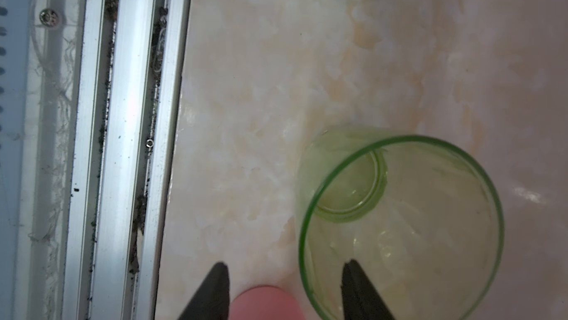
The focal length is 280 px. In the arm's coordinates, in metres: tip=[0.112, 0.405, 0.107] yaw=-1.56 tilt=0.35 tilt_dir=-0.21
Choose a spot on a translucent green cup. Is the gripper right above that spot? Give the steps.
Translucent green cup: at (370, 215)
Where the gripper would land: (268, 176)
Error right in the image ≈ 0.074 m
Error up in the image ≈ -0.029 m
Image right, in the arm's axes = (cos(yaw), sin(yaw)) = (cos(-1.56), sin(-1.56)) = (0.011, -1.000)
Image up, in the arm's axes = (-sin(yaw), cos(yaw)) = (1.000, 0.011)
Move = error right · image right + error up · image up = 0.074 · (0.011, -1.000) + (-0.029) · (1.000, 0.011) = (-0.028, -0.074) m
Target = tip + move = (0.112, 0.405) + (-0.028, -0.074) = (0.084, 0.331) m
Length of the move = √((-0.028)² + (-0.074)²) = 0.079 m
Lined up (within 0.02 m)? 0.079 ≥ 0.02, so no
